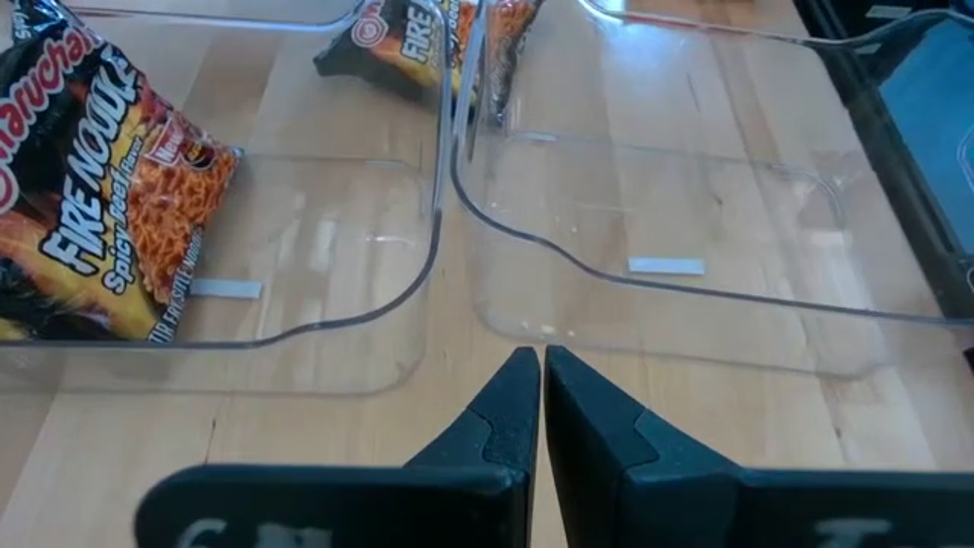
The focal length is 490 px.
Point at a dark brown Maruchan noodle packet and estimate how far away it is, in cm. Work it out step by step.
Location: (116, 174)
Edges: (120, 50), (120, 338)
Apparent size = 338 - 50 = 288 px
Physical size ≈ 12.7 cm
Distance = focal length × physical size / apparent size = 490 × 12.7 / 288 = 21.6 cm
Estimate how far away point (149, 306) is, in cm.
21.8
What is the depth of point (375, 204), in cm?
29.2
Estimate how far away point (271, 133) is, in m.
0.311
